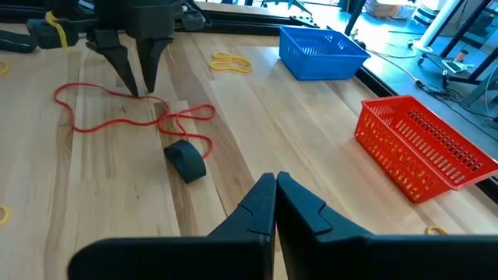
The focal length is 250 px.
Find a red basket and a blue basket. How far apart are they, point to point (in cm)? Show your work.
Red basket: pixel (391, 116), depth ≈ 39.9 cm
Blue basket: pixel (320, 55), depth ≈ 42.6 cm
Gap in the image plane ≈ 14.9 cm
Depth gap = 42.6 - 39.9 = 2.7 cm
Total distance = √(gap in the image plane² + depth gap²) = √(14.9² + 2.7²) = 15.1 cm
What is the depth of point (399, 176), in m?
0.32
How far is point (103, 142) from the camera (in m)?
0.27
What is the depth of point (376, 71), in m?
2.77
